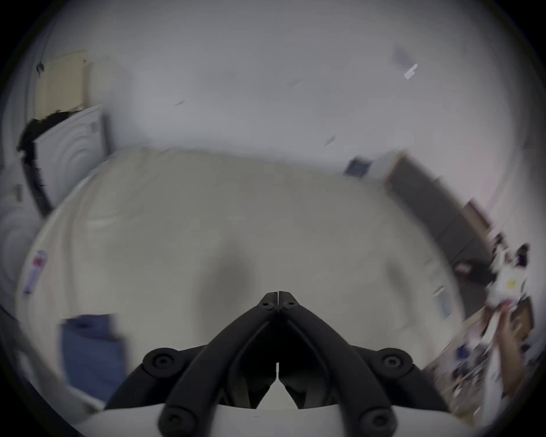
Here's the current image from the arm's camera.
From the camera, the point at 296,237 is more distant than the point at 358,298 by 14 cm.
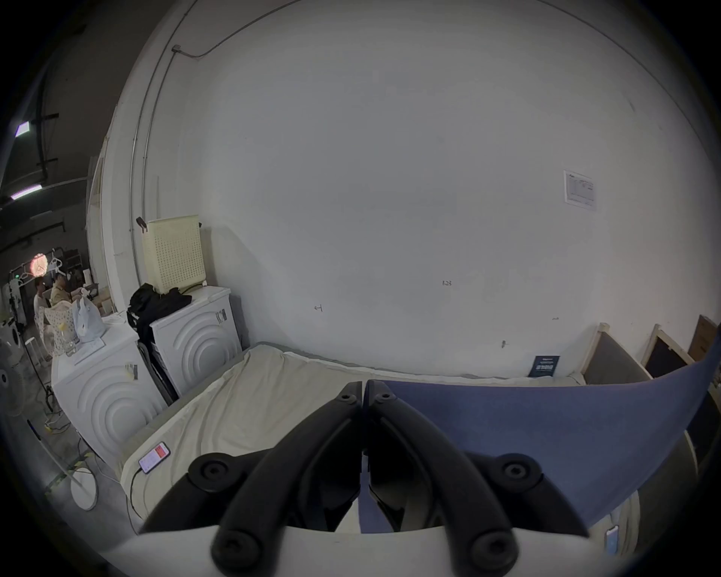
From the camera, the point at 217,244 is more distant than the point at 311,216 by 27 cm.
